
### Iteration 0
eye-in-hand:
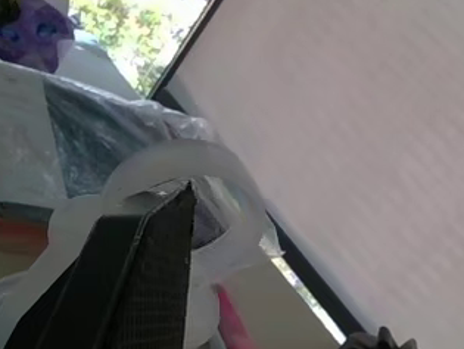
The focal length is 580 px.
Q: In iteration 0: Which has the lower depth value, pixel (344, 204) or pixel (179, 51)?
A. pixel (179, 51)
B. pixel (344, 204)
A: B

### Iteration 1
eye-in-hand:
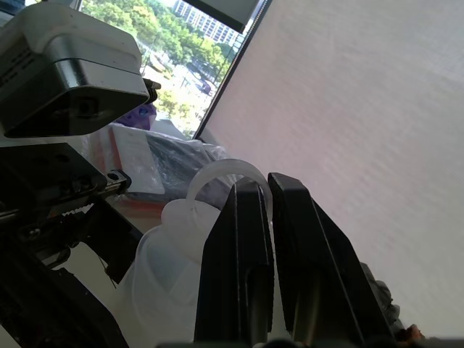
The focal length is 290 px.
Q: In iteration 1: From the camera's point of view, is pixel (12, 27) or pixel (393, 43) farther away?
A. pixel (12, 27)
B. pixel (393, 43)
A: B
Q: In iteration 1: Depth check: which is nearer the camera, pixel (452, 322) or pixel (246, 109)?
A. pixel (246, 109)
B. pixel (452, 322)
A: B
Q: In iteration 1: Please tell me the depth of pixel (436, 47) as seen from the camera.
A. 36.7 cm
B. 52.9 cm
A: B
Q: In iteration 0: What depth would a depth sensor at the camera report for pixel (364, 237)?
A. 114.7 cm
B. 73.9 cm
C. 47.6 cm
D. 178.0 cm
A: B
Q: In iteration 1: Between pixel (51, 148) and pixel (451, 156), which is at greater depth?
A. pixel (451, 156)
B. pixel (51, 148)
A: A
